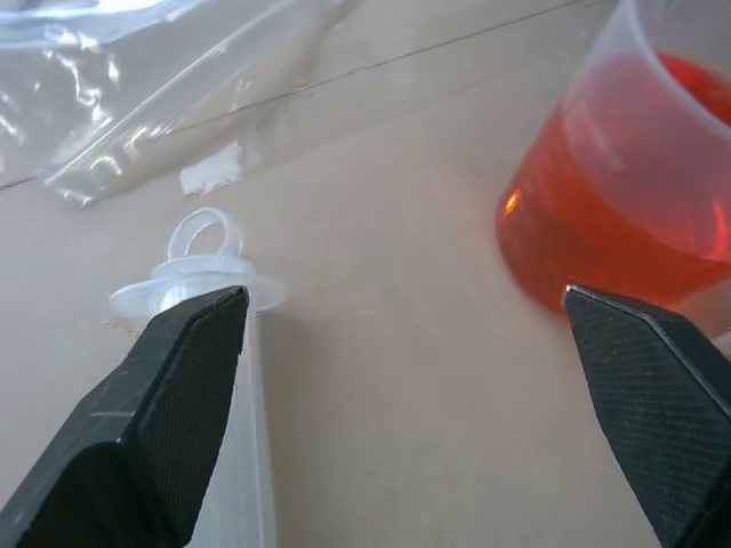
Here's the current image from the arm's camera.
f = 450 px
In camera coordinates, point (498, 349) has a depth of 16 cm.
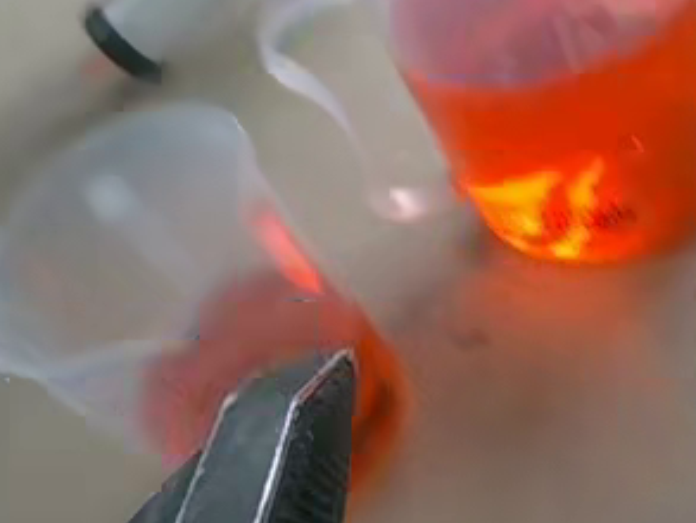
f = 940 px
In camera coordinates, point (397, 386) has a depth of 25 cm.
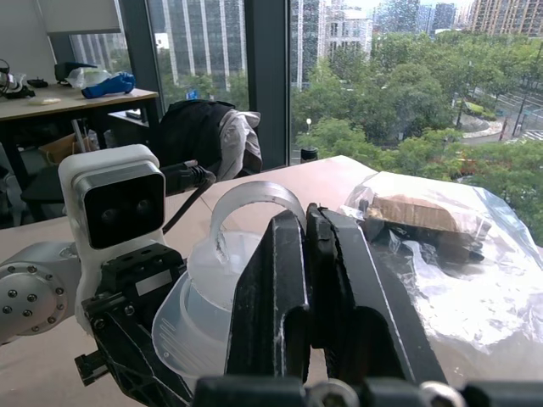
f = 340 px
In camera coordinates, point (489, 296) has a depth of 33 cm.
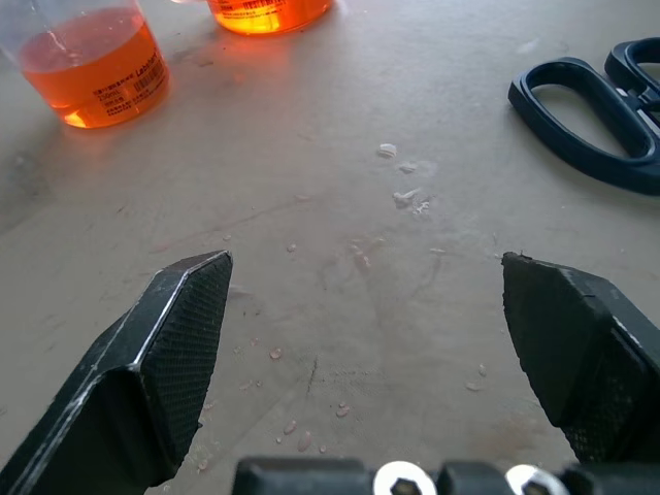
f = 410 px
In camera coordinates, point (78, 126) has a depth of 21 cm.
